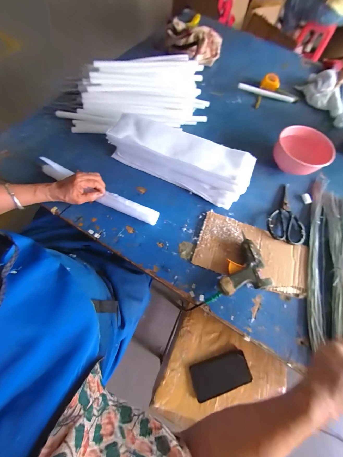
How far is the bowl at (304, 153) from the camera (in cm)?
50.5
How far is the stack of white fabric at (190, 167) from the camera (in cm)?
45.6
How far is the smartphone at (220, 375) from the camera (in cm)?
49.1
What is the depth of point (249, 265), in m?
0.37
